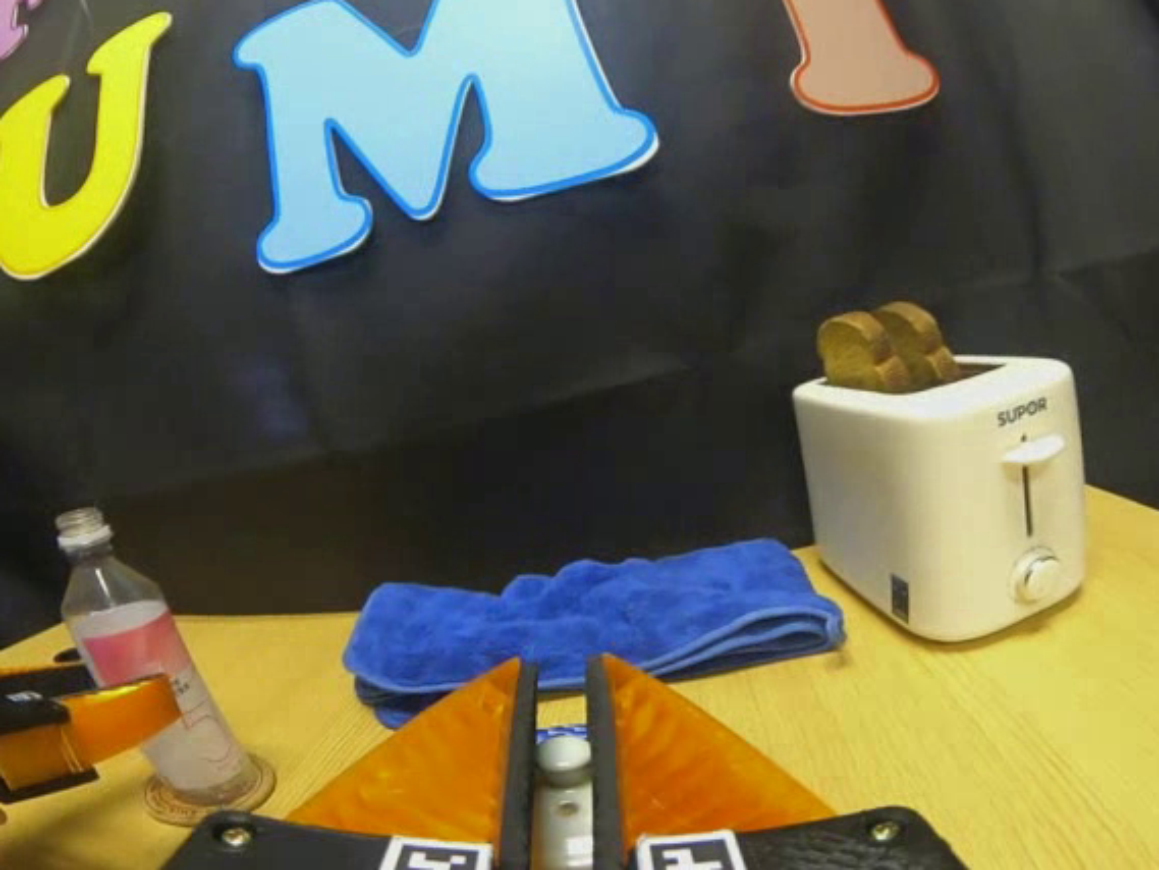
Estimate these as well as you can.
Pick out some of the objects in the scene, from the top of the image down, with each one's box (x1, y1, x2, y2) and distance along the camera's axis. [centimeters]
1. white toaster: [792, 355, 1088, 642], 26.5 cm
2. clear plastic bottle: [55, 507, 259, 807], 22.7 cm
3. blue towel: [344, 540, 845, 727], 34.8 cm

